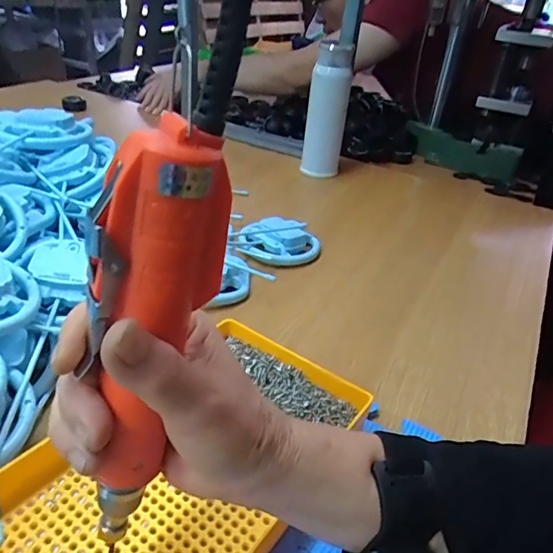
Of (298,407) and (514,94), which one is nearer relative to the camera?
(298,407)

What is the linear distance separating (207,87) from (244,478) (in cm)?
16.5

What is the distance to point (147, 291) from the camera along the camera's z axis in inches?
7.20

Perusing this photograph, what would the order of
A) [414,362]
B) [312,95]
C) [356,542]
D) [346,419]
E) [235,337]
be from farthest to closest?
[312,95]
[414,362]
[235,337]
[346,419]
[356,542]

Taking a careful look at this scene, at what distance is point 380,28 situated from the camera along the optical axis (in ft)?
3.403

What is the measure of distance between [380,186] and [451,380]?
570 mm

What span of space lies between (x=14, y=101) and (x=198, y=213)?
1433 mm

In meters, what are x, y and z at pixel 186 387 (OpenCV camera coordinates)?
(-0.034, 0.043, 0.190)

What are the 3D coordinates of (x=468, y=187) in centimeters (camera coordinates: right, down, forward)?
(40.2, -18.6, 104.1)

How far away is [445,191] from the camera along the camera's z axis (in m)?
1.016

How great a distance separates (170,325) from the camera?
19.4 cm

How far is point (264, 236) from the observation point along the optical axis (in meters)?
0.633

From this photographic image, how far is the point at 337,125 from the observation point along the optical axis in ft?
2.939

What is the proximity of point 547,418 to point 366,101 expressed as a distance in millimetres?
923

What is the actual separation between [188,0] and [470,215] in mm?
971

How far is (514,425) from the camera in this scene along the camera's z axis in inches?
16.66

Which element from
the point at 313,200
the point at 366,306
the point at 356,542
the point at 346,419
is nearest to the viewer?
the point at 356,542

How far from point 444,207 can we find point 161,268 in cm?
91.4

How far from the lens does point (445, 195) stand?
100.4cm

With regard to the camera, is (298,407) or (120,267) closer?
(120,267)

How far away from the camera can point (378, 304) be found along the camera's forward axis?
0.555 meters

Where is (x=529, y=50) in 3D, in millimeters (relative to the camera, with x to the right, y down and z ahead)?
(551, -492, 1084)

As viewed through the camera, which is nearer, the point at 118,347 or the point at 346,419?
the point at 118,347
